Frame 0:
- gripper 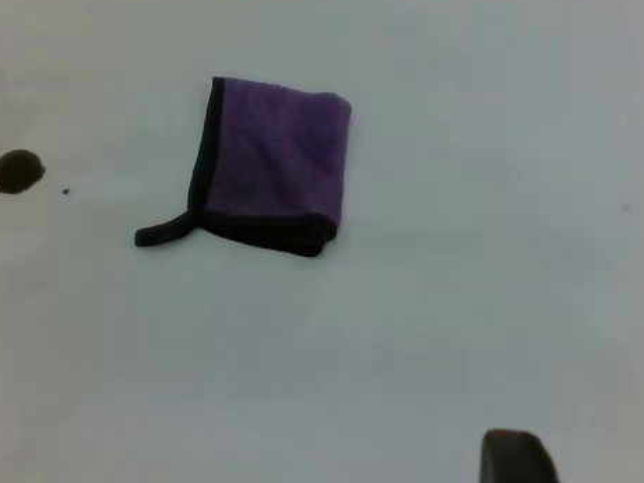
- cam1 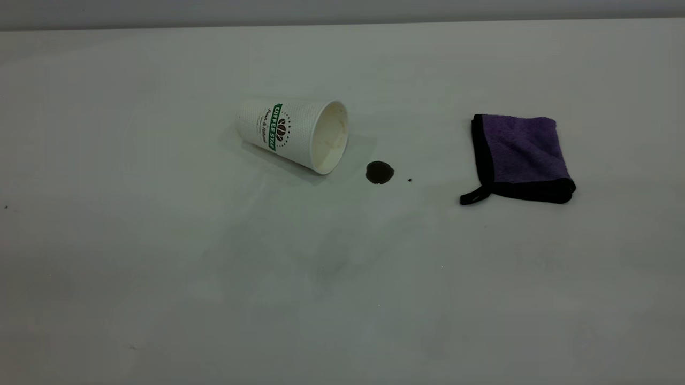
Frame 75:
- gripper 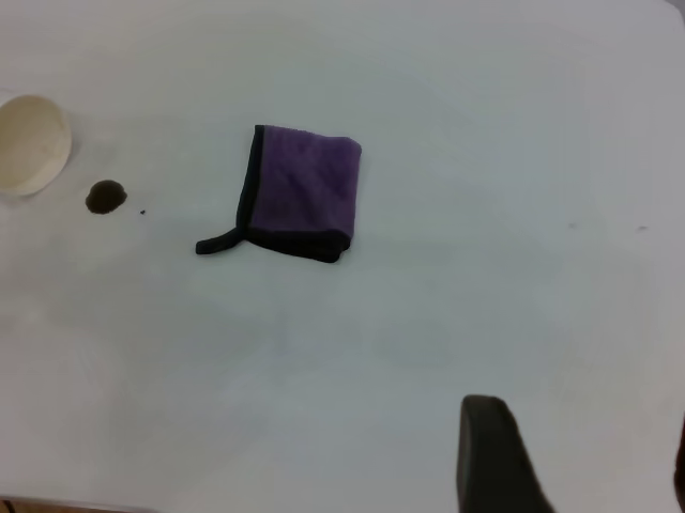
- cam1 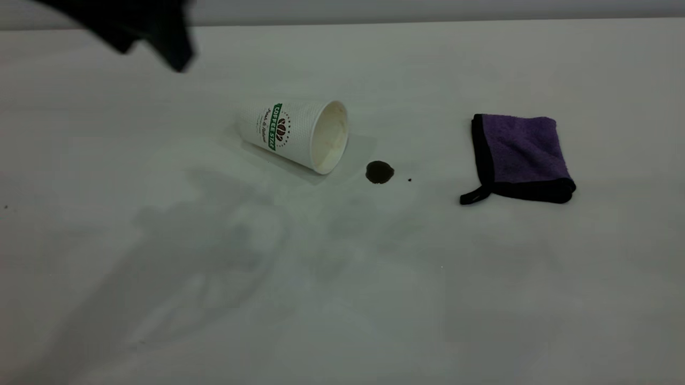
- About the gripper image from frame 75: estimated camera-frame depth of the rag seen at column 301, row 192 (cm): 57.4
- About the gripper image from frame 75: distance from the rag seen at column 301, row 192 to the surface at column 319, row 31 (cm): 20.4
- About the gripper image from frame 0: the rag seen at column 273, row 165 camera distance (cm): 57.5
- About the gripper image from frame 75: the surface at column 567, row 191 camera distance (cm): 57.2
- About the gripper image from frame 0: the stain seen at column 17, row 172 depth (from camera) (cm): 58.5
